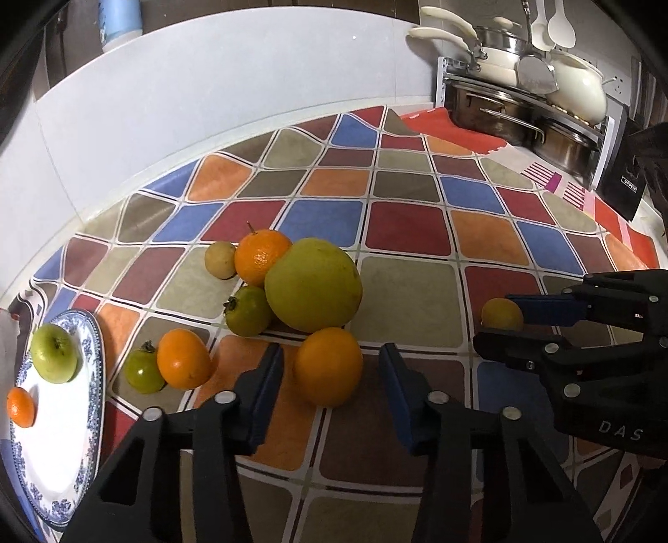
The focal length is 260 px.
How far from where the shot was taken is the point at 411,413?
0.231 ft

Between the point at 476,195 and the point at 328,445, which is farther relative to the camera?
the point at 476,195

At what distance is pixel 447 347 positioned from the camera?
13.3 cm

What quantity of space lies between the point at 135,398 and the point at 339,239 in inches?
7.55

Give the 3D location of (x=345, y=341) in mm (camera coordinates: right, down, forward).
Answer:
(7, 26, 113)

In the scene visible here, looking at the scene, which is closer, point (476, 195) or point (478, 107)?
point (476, 195)

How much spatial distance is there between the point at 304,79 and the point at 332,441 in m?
0.440

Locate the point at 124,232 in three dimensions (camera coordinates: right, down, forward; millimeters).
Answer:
(-261, -65, 242)

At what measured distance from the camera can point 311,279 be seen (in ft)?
0.385

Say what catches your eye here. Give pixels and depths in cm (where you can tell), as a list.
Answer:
- orange (328, 366): 10.5 cm
- blue-rimmed plate (62, 450)
- pale small fruit (219, 259): 16.8 cm
- white tiled wall (208, 104): 25.0 cm
- small tangerine (21, 406)
- green apple (54, 353)

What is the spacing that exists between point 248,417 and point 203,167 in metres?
0.307

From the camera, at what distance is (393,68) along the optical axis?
36.6 centimetres

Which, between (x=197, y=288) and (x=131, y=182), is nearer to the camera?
(x=197, y=288)

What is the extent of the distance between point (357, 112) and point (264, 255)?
35.7cm

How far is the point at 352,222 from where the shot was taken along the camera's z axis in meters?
0.215

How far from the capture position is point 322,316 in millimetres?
122

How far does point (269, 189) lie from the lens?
0.889ft

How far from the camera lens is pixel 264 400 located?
0.082m
